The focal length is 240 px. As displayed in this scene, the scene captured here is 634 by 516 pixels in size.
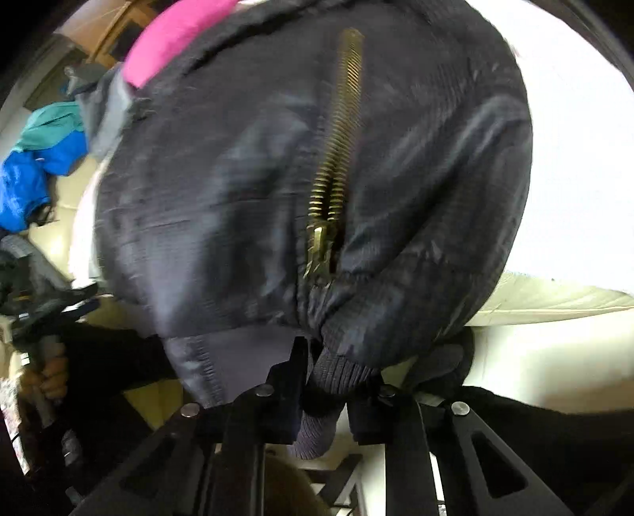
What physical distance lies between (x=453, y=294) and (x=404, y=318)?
19 millimetres

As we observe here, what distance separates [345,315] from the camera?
0.085 metres

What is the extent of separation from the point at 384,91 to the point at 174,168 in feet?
0.421

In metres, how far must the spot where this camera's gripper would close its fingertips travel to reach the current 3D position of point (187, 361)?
0.088

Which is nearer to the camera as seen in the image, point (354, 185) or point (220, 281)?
point (354, 185)

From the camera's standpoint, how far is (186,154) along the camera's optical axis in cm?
11.9

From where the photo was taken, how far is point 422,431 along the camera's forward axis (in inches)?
2.12

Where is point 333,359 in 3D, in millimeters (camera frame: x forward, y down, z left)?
(85, 29, -4)

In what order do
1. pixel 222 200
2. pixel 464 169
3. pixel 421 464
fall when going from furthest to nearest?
pixel 222 200 > pixel 464 169 > pixel 421 464

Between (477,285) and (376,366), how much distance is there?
46mm

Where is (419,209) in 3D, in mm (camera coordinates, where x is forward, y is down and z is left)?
(80, -25, -35)

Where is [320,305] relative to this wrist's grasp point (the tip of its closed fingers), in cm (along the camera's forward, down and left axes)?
(-3.7, -2.6, 0.1)

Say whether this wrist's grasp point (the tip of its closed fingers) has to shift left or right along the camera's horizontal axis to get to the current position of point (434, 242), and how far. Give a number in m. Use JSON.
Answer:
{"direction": "right", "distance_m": 0.037}

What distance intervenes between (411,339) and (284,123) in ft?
0.347

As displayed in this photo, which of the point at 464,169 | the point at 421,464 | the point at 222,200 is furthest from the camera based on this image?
the point at 222,200

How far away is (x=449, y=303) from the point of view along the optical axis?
7.4cm

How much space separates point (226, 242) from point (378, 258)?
6.8 centimetres

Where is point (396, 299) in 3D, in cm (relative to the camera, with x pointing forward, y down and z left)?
(7.7, 0.7, -2.5)

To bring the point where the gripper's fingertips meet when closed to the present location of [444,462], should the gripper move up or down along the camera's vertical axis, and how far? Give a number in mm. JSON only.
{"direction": "down", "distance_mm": 18}

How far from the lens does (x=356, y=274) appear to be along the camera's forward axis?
0.288 feet

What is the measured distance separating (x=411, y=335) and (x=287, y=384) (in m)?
0.046

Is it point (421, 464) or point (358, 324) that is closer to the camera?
point (421, 464)

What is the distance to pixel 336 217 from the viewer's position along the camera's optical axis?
0.296 ft

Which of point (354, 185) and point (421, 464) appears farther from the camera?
point (354, 185)

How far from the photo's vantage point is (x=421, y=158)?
0.075m

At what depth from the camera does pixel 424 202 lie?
80mm

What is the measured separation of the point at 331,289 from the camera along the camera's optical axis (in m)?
0.090
